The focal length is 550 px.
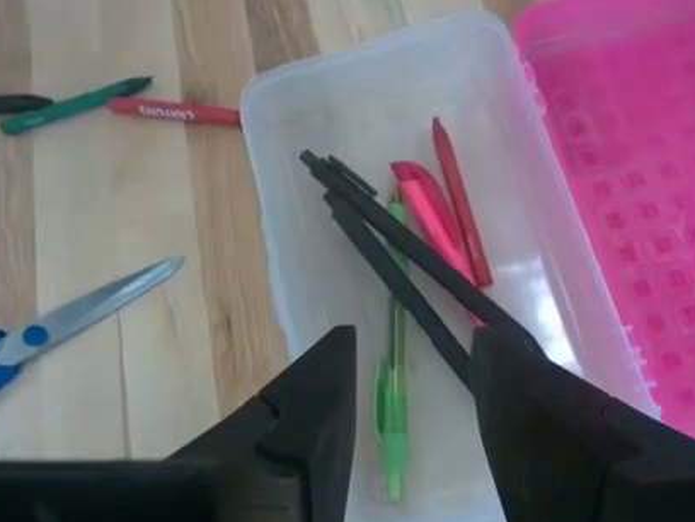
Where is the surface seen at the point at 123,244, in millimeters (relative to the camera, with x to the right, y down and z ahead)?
(-116, -8, 290)

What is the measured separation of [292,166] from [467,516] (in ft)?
0.594

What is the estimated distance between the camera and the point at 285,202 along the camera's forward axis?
0.277 meters

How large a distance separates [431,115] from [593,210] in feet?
0.305

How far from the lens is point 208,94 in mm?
307

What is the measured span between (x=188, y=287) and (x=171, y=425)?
0.066 metres

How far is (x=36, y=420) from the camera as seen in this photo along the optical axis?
0.271m

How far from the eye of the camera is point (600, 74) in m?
0.280

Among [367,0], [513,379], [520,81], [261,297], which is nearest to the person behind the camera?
[513,379]

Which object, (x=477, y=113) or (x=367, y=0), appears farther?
(x=367, y=0)

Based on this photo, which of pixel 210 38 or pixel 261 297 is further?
pixel 210 38

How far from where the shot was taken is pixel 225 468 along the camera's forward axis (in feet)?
0.117

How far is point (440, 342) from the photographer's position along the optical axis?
24.1 cm

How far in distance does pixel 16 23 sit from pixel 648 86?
363 millimetres

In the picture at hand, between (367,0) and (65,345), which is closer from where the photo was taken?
(65,345)

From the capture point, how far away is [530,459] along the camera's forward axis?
77 mm

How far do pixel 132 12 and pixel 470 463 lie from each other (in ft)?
1.015

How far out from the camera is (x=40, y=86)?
1.054 ft

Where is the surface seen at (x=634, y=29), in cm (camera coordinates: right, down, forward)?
(15.0, -12.1, 28.2)

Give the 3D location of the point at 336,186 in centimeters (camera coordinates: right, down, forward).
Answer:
(-0.5, -3.5, 25.8)

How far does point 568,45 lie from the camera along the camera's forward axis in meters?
0.283

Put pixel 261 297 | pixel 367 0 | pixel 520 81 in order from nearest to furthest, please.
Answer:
pixel 520 81
pixel 261 297
pixel 367 0

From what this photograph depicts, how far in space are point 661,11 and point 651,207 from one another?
0.345ft
